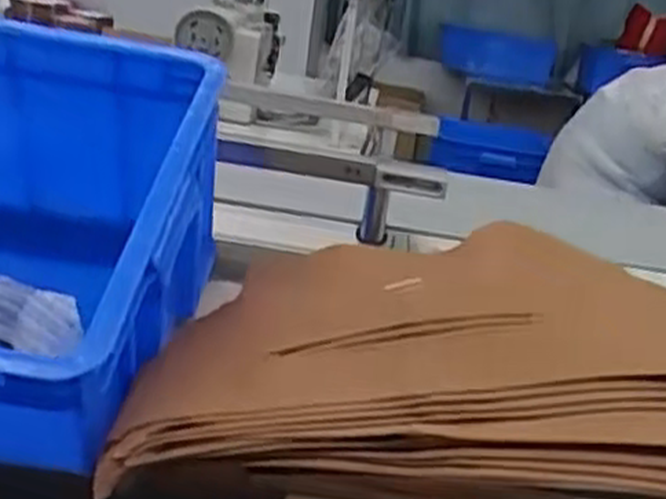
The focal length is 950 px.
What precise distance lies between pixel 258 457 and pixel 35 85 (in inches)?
17.06

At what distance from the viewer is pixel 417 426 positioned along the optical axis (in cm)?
52.2

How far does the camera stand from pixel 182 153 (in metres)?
0.715

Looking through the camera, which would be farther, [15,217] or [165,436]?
[15,217]

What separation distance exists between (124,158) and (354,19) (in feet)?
2.926

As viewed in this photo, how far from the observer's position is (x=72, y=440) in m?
0.587

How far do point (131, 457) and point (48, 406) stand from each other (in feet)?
0.227

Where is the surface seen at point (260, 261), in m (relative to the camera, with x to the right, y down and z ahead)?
(-0.062, 0.011, 0.840)

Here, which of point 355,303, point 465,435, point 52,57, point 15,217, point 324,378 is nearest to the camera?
point 465,435

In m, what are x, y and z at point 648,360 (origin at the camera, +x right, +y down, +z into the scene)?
(0.180, 0.064, 0.529)

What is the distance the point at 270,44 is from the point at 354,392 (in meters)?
1.596

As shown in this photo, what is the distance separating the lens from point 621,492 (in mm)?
530

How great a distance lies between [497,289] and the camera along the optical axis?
2.039ft

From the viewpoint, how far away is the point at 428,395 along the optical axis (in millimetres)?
540

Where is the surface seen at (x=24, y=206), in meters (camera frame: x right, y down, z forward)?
(-0.276, -0.038, 0.883)

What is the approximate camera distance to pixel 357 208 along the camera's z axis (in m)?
0.940

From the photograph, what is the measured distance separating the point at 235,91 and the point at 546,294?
2.578ft

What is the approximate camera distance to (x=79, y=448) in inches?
23.37

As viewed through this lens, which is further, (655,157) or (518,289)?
(655,157)

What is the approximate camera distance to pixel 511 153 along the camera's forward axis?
2.383 meters

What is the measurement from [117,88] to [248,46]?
3.317 feet

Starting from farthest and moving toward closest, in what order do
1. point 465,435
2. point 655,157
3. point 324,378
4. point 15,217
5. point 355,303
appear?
1. point 655,157
2. point 15,217
3. point 355,303
4. point 324,378
5. point 465,435

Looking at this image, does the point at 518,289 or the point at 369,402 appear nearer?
the point at 369,402
